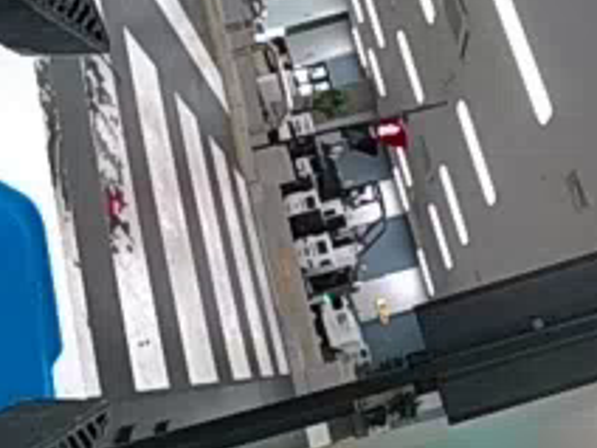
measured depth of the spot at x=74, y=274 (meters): 2.4
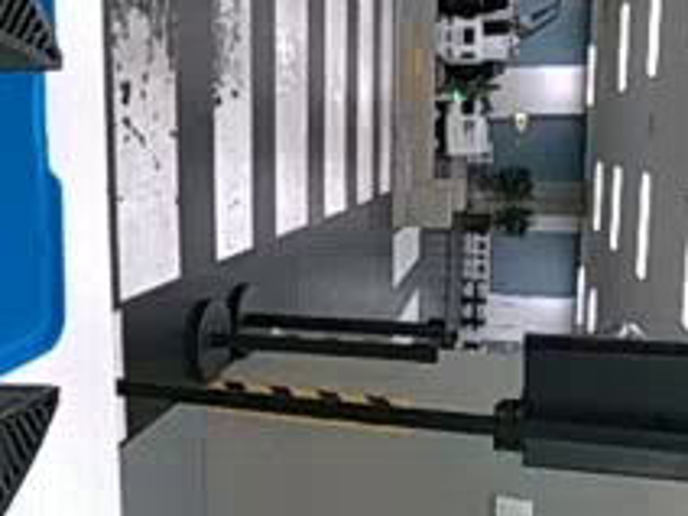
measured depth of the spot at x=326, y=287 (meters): 4.5
